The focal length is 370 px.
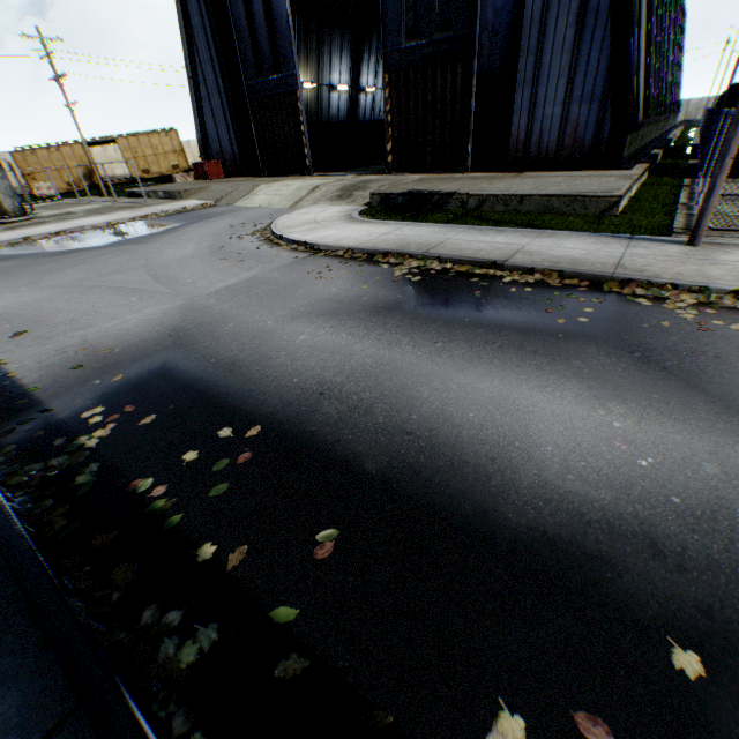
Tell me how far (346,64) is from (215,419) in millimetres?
42553

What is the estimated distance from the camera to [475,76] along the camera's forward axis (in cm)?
1559

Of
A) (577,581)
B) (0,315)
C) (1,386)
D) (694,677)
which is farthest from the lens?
(0,315)

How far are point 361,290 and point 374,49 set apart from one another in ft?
139

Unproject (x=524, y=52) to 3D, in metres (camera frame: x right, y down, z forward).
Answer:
(6.05, -12.34, 14.38)

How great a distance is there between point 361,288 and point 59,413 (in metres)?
5.00

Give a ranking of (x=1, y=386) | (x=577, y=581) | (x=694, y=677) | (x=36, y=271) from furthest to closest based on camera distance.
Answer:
(x=36, y=271), (x=1, y=386), (x=577, y=581), (x=694, y=677)

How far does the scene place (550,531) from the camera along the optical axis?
8.67ft

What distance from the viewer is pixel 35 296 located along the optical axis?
27.5 feet

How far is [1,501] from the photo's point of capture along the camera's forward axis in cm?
301

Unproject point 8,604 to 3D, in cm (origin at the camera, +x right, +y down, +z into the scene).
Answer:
(-224, 146, 229)

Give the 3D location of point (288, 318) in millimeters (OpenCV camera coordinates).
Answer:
(-1376, -869, 6246)

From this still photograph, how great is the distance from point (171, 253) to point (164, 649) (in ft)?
36.8

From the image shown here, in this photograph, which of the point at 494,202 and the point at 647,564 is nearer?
the point at 647,564

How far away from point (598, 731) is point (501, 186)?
14133 millimetres

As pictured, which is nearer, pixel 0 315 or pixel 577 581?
pixel 577 581

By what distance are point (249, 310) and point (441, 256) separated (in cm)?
415

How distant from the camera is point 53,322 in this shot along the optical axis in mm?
6883

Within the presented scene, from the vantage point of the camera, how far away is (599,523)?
8.75ft

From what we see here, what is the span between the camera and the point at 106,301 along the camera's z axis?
7.66 meters

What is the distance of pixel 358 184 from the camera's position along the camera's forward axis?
17.0 m

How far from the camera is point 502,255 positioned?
7.66 metres

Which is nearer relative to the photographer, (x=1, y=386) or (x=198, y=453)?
(x=198, y=453)
